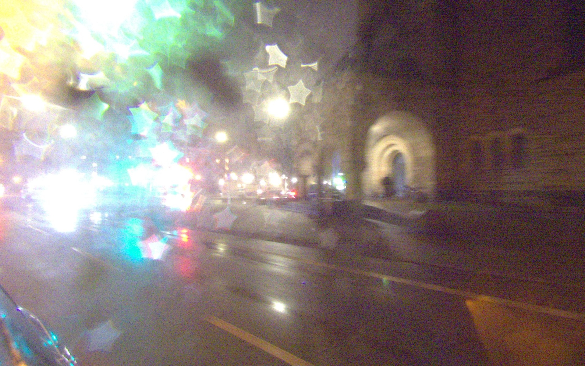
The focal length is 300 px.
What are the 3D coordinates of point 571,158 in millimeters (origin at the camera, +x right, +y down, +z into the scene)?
(11578, -940, 12433)

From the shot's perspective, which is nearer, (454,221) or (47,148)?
(454,221)

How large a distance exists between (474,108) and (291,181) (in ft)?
188

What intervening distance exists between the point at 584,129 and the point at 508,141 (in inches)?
112

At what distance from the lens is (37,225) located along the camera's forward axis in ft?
39.0

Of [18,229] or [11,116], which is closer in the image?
[18,229]

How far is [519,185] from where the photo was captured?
46.4 ft

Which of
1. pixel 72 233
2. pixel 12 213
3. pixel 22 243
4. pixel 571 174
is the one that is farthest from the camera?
pixel 12 213

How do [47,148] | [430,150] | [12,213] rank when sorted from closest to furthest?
[430,150]
[12,213]
[47,148]

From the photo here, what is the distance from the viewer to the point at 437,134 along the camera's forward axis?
16.6 meters

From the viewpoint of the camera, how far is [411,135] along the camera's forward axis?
1792 centimetres

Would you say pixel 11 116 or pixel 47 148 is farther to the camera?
pixel 47 148

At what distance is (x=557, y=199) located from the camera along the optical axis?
503 inches

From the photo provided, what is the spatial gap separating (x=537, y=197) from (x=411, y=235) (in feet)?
29.1

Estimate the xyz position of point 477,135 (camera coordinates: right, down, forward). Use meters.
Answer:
(10.07, -2.39, 16.13)

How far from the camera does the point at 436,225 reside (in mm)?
8377

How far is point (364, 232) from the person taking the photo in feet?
29.9

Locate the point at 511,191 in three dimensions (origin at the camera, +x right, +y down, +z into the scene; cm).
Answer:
(1061, 46, 1443)

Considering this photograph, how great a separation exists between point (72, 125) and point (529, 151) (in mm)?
74265

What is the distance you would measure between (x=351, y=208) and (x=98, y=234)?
33.1ft

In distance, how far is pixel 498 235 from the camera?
813cm

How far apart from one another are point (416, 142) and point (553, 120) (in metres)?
6.17

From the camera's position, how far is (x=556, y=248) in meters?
6.90
